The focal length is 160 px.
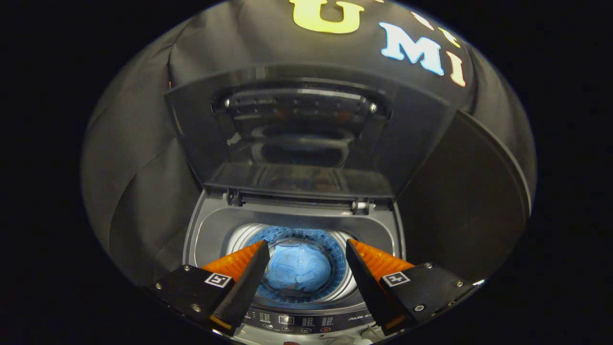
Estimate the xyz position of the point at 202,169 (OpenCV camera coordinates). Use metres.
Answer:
(-0.200, -0.020, 0.244)

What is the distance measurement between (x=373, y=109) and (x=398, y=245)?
0.26m

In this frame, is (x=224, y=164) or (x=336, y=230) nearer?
(x=224, y=164)

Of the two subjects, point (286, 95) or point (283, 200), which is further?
point (283, 200)

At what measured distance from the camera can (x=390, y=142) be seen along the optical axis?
0.636ft

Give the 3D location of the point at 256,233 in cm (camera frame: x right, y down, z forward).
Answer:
(-10.8, 12.6, 28.8)

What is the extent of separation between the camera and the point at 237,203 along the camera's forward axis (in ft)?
0.90

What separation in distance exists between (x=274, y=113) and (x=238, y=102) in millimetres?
48

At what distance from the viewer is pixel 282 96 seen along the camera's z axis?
0.487ft

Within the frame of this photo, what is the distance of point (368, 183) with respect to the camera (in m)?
0.26

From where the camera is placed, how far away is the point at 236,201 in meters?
0.28

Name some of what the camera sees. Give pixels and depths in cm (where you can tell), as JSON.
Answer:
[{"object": "blue clothes", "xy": [299, 268]}, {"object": "washing machine", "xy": [206, 230], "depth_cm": 23.4}, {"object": "upright lid", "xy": [296, 134], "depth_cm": 19.6}]

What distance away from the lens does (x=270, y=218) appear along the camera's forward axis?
27.7 centimetres

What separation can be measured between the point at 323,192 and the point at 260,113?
186 millimetres

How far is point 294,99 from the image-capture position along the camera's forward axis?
0.499 ft

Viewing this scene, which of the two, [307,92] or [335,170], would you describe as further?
[335,170]

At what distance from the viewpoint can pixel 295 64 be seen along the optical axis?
0.12 metres

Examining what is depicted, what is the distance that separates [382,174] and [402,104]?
0.14 metres
